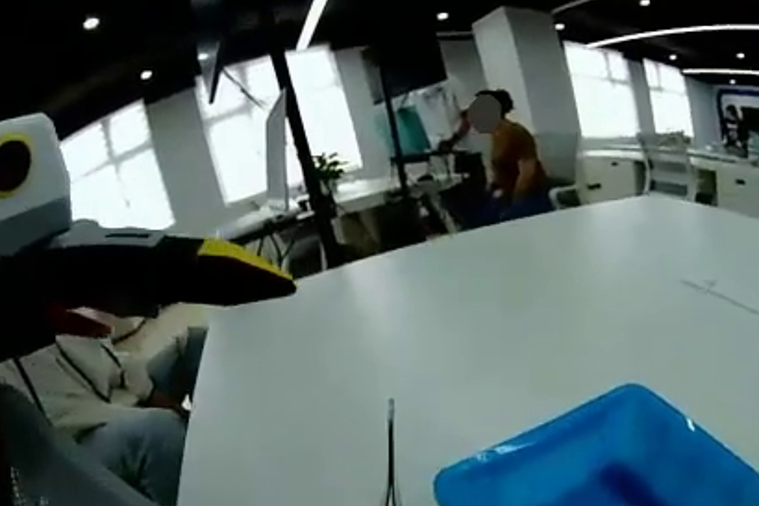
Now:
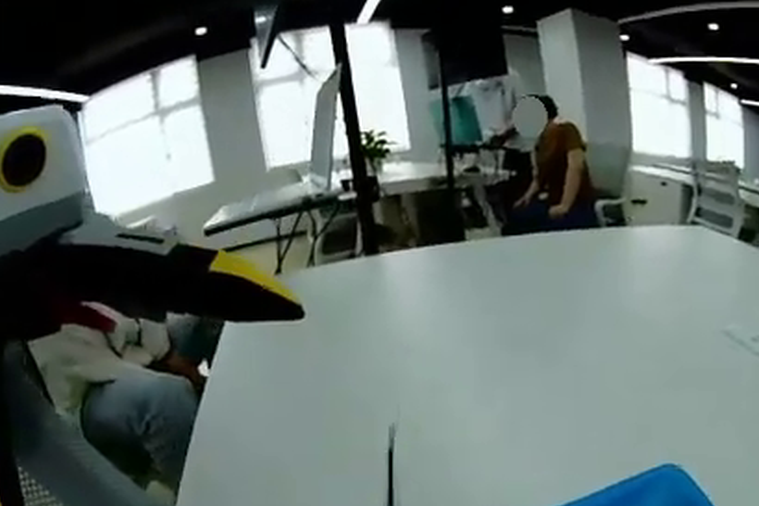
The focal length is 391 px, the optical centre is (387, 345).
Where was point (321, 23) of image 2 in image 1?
[262, 53]
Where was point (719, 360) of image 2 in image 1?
[679, 306]
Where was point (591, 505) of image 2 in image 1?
[555, 429]
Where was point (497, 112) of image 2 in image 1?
[441, 117]
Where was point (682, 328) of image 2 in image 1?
[639, 285]
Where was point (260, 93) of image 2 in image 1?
[210, 130]
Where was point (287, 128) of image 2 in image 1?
[240, 162]
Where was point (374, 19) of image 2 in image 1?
[313, 43]
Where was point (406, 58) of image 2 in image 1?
[348, 77]
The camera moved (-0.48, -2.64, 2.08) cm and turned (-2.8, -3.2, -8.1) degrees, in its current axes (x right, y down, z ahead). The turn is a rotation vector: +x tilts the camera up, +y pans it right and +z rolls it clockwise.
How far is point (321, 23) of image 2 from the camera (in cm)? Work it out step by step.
In image 1: (262, 53)
Lens distortion: too large to triangulate
Depth: about 299.0 cm
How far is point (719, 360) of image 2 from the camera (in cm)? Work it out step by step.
In image 1: (679, 306)
Lens distortion: too large to triangulate
Depth: about 28.7 cm
